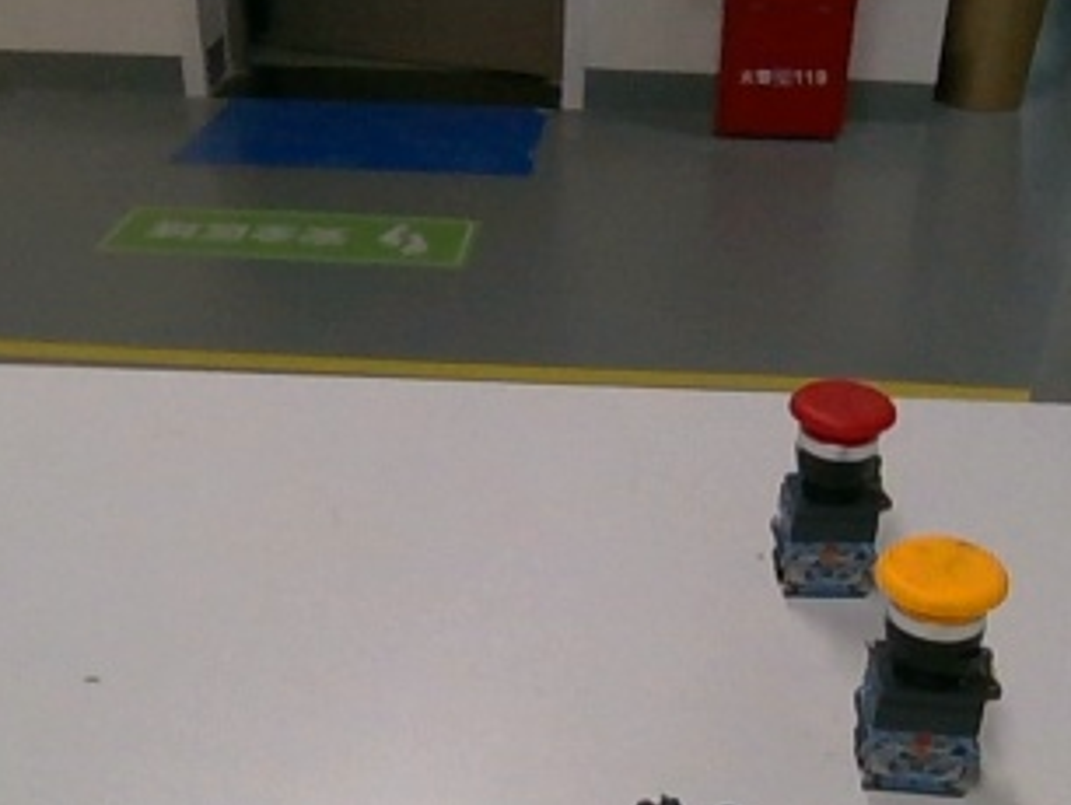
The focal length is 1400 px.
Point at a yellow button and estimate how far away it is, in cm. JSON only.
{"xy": [939, 579], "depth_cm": 39.6}
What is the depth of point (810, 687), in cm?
47.7
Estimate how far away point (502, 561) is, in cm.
54.0
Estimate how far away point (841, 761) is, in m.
0.44
